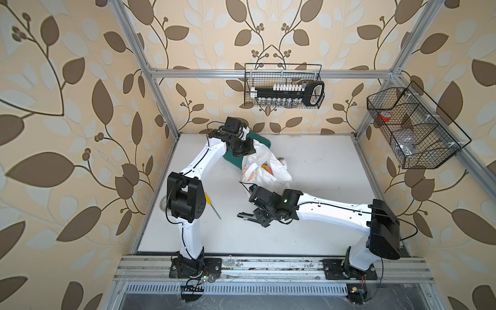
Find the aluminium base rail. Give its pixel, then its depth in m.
(128, 270), 0.757 m
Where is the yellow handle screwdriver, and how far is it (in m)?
(207, 197), 0.940 m
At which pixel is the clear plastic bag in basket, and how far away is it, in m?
(406, 138), 0.739 m
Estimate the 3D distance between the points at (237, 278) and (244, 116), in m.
0.82
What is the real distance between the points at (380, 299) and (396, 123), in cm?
70.4
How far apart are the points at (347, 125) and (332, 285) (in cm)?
88.9
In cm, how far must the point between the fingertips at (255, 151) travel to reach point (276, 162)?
11.3
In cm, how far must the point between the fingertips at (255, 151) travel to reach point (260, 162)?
13.5
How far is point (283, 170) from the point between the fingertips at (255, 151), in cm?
16.5
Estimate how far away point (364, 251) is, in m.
0.53
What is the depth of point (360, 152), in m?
1.17
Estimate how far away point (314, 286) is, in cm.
71.8
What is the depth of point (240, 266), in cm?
76.2
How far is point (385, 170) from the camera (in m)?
1.01
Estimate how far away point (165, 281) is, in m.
0.73
